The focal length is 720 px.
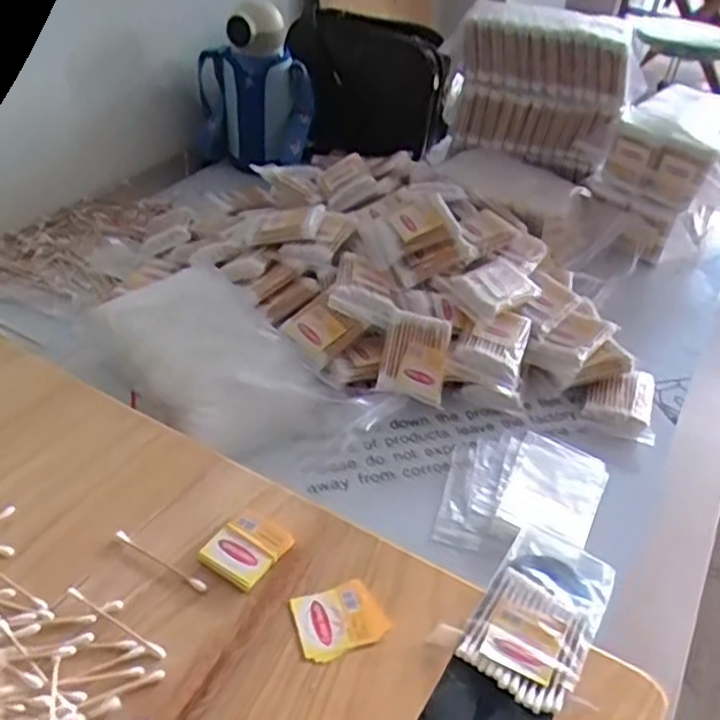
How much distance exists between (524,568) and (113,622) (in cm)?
25.1

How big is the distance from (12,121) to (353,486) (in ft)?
2.24

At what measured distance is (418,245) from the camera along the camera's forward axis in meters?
0.70

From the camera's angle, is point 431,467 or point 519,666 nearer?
point 519,666

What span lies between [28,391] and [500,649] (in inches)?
15.88

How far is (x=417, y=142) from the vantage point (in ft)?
3.58

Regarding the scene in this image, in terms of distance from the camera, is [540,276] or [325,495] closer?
[325,495]

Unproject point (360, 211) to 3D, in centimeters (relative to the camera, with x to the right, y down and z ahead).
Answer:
(0.0, -15.9, 76.6)

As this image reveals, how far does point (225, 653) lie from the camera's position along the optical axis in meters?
0.41

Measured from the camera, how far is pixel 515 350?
65.4 cm

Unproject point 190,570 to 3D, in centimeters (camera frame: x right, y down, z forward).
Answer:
(-10.6, 13.1, 44.7)

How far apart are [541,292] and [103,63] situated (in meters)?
0.61

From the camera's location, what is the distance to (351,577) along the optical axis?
1.484ft

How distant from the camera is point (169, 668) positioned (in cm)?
39.3

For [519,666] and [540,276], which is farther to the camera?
[540,276]

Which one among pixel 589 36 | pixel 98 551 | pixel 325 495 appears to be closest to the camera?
pixel 98 551

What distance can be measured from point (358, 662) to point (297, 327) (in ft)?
1.08

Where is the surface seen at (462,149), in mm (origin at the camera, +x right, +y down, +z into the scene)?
(137, -281, 957)

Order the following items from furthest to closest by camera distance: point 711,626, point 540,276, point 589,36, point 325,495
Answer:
point 711,626 → point 589,36 → point 540,276 → point 325,495

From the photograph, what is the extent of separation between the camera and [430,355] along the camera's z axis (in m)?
0.64

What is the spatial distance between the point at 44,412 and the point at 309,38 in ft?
2.38

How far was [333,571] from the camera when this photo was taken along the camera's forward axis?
1.496 feet

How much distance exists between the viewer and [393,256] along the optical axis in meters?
0.70
